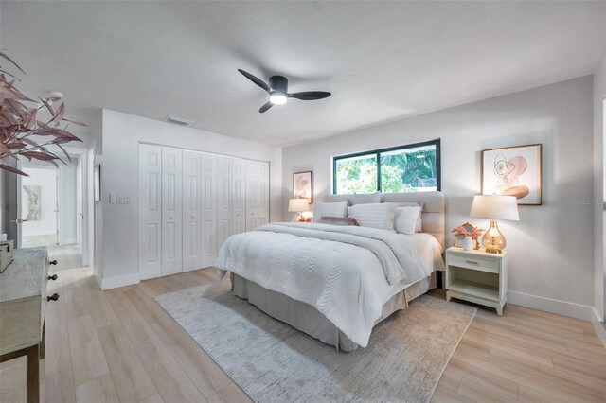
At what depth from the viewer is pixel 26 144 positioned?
858 millimetres

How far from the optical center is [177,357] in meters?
1.87

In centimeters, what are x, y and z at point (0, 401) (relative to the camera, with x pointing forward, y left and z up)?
(142, 177, -117)

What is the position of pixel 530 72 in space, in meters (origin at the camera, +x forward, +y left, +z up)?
(2.37, -2.22, 1.26)

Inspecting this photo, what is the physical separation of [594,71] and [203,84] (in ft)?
12.7

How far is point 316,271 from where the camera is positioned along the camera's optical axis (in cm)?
195

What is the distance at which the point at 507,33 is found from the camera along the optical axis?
1.82 meters

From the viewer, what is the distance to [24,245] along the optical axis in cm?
583

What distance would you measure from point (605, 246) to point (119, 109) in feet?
17.9

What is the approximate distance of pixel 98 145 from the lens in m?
3.41

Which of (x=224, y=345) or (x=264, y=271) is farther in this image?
(x=264, y=271)

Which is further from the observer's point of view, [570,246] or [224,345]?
[570,246]

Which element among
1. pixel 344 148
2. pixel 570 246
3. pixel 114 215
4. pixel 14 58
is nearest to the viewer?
pixel 14 58

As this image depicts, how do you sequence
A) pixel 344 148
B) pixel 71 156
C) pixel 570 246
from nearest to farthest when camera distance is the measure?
pixel 570 246, pixel 344 148, pixel 71 156

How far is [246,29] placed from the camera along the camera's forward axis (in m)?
1.77

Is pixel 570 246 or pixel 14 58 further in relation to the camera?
pixel 570 246

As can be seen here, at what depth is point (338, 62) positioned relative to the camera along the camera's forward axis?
219cm

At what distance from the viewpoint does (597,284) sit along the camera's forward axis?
2275mm

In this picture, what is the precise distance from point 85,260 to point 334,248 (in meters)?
4.70

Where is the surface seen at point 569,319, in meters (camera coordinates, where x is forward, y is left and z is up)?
(2.42, -2.65, -1.17)

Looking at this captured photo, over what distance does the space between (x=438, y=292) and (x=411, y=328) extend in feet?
3.61

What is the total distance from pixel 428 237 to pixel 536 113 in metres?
1.77

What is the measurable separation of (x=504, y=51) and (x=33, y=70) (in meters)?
4.23
